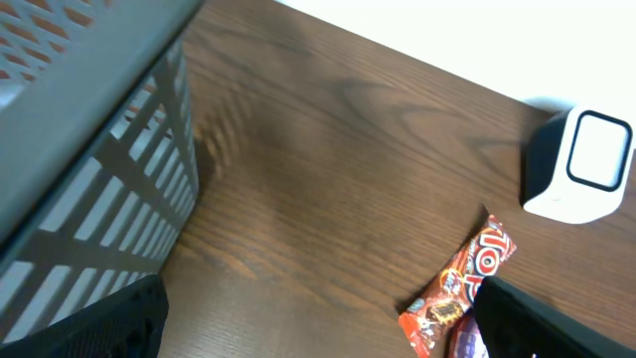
Is the red snack packet @ (438, 308) on the left or right of the gripper as seen in the photo? Answer: Right.
Determine the axial distance between the fingertips and the red snack packet @ (438, 308). Answer: About 16.4 centimeters.
From what the wrist cam shows, up or down to be dead-on the red snack packet @ (438, 308)? Answer: Down.
